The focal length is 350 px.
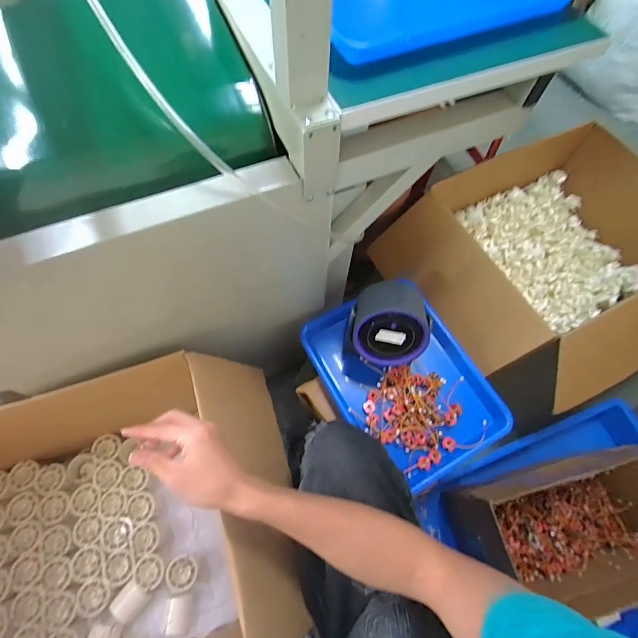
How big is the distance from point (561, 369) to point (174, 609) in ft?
5.52

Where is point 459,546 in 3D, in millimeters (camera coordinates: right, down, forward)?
(321, 519, 804)

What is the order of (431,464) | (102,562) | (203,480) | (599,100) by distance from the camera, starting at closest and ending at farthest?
1. (203,480)
2. (431,464)
3. (102,562)
4. (599,100)

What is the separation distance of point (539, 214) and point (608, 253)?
20.1 cm

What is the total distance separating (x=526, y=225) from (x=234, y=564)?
41.62 inches

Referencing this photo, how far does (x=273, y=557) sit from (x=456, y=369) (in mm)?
424

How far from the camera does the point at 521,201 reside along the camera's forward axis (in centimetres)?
96.8

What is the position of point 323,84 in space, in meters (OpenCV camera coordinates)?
(0.005, -0.220, 0.329)

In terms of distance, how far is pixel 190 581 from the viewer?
2.136 feet

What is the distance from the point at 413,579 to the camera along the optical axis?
382 mm

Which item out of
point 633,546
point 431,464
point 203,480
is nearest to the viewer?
point 203,480

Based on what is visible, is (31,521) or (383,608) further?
(31,521)

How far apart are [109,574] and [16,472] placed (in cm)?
28.2

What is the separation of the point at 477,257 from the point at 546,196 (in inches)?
19.88

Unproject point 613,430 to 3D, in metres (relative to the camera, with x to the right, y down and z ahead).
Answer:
(0.746, 0.281, 0.890)

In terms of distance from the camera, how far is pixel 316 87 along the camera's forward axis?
0.33m

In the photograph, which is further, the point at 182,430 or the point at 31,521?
the point at 31,521

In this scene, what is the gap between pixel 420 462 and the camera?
0.58m

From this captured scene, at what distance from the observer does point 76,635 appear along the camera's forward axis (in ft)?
2.00

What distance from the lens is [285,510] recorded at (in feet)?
1.22

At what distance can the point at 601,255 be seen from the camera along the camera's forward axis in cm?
95.0

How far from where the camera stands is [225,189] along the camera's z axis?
14.51 inches

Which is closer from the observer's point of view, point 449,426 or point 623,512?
point 449,426
